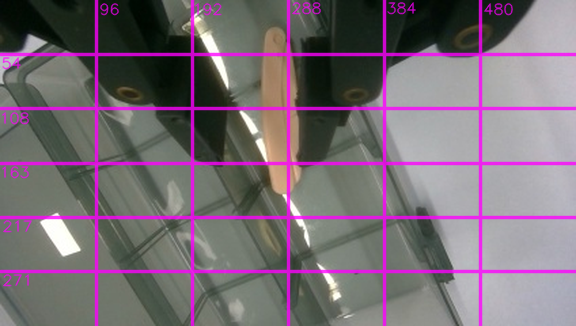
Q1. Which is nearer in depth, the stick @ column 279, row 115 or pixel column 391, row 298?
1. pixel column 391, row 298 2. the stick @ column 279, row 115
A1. 2

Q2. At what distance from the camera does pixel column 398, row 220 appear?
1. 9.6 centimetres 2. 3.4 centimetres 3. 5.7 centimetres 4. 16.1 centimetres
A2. 4

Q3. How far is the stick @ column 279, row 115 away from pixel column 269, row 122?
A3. 0.6 centimetres.

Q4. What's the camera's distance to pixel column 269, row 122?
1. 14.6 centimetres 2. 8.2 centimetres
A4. 1

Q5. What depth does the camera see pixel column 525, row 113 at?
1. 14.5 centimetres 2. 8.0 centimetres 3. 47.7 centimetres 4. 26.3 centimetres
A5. 1

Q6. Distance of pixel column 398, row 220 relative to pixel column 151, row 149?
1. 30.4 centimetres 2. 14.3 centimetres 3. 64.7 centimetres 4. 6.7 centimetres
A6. 2

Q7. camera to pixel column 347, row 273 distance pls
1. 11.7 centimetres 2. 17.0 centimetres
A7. 2

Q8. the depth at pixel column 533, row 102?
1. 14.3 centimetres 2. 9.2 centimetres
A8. 1

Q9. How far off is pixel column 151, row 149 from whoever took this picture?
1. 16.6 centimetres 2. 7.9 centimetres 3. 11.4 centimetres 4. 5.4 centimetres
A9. 1

